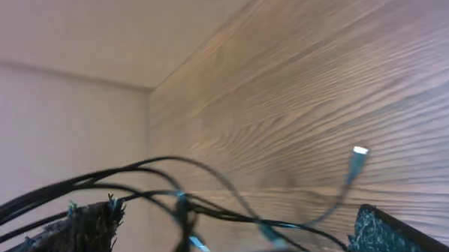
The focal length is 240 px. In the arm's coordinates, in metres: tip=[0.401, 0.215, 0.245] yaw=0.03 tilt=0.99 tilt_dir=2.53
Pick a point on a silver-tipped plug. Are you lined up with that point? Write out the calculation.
Silver-tipped plug: at (359, 151)
Where the gripper would land if lowered straight down: (425, 175)
Gap right in the picture ≈ -0.068 m
Gap up in the picture ≈ 0.025 m
Picture right, in the arm's axes = (cos(yaw), sin(yaw)) = (cos(0.03), sin(0.03)) = (1.000, 0.030)
Picture up, in the arm's axes = (-sin(yaw), cos(yaw)) = (-0.030, 1.000)
Move = gap right × picture right + gap up × picture up = -0.068 × (1.000, 0.030) + 0.025 × (-0.030, 1.000) = (-0.069, 0.023) m
Goal = tip + move = (0.401, 0.215) + (-0.069, 0.023) = (0.332, 0.238) m
Distance to move = √((-0.069)² + 0.023²) = 0.073 m
Lined up (within 0.02 m)? 0.073 ≥ 0.02, so no
